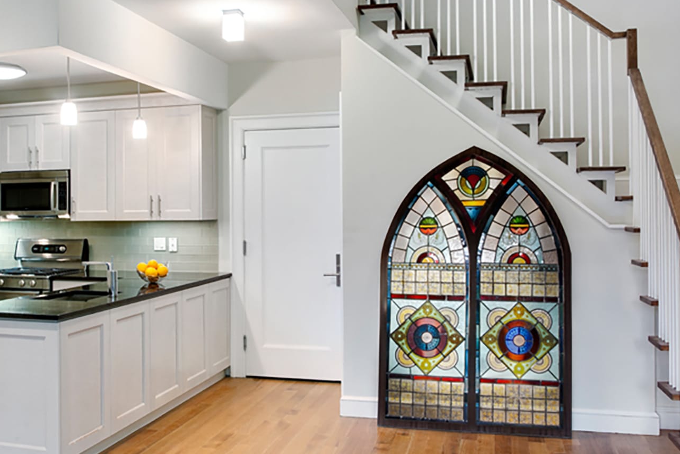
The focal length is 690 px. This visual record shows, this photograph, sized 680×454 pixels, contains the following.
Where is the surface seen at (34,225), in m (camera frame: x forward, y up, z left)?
(6.11, 0.01, 2.81)

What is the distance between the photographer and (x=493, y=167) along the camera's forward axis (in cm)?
451

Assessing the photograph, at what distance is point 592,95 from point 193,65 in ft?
10.1

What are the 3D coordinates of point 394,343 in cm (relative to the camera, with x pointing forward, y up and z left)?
(461, -76, -35)

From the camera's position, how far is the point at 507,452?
4140mm

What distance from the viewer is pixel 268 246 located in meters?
5.62

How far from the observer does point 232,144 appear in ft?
18.7

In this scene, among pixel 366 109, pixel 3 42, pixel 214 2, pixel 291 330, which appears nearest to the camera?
pixel 3 42

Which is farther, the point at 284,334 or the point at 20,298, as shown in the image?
the point at 284,334

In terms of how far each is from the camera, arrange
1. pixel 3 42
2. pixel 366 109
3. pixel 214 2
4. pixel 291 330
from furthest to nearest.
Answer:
1. pixel 291 330
2. pixel 366 109
3. pixel 214 2
4. pixel 3 42

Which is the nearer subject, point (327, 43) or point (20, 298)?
point (20, 298)

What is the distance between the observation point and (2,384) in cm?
354

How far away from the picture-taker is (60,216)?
5612 millimetres

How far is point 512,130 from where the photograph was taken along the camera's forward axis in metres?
4.68

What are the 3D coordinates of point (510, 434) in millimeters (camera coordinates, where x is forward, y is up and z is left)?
(4457, -1284, -1051)

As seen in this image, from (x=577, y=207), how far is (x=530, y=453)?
1.52 metres

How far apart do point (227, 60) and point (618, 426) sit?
387 cm

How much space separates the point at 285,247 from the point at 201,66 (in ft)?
5.22

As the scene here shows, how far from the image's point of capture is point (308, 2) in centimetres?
408

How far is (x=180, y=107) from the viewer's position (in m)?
5.43

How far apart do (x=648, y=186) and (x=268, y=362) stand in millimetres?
3156

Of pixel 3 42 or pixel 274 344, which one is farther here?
pixel 274 344

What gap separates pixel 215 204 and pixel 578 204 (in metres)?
2.81
